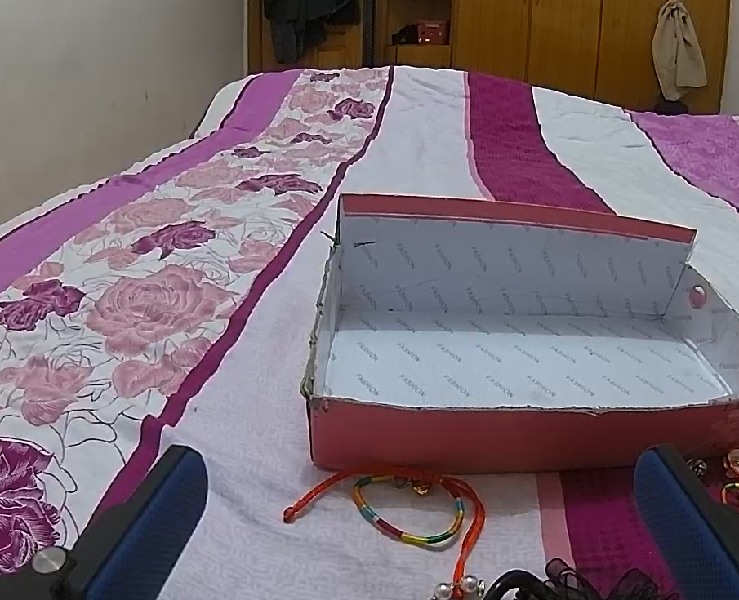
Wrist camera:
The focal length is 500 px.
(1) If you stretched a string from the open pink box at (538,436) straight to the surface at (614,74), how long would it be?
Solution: About 267.4 cm.
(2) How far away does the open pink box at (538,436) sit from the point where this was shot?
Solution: About 20.7 cm.
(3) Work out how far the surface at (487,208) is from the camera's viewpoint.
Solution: About 32.2 cm.
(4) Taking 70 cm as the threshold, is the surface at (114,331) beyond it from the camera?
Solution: Nope.
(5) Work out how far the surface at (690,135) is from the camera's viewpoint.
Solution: About 103.1 cm.
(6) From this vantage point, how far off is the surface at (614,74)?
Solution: About 223.5 cm.
